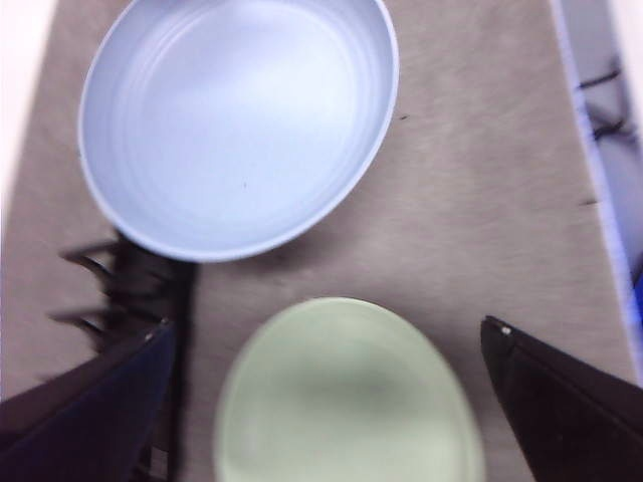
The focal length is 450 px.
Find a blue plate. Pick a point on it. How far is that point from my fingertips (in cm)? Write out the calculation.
Where the fingertips would meet: pixel (329, 333), depth: about 13.3 cm
Blue plate: pixel (236, 122), depth: about 30.9 cm
Ahead = object depth - fingertip depth = 30.9 - 13.3 = 17.6 cm
Right of the fingertips: about -6.3 cm
Down from the fingertips: about -10.8 cm
Straight-line distance = sqrt(ahead^2 + right^2 + down^2) = sqrt(17.6^2 + (-6.3)^2 + (-10.8)^2) = 21.6 cm
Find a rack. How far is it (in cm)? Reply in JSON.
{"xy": [131, 290], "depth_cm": 45.1}
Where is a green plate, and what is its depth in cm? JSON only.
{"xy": [347, 396], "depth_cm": 34.1}
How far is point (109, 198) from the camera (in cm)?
27.6
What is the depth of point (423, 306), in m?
0.333
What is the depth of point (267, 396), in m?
0.377
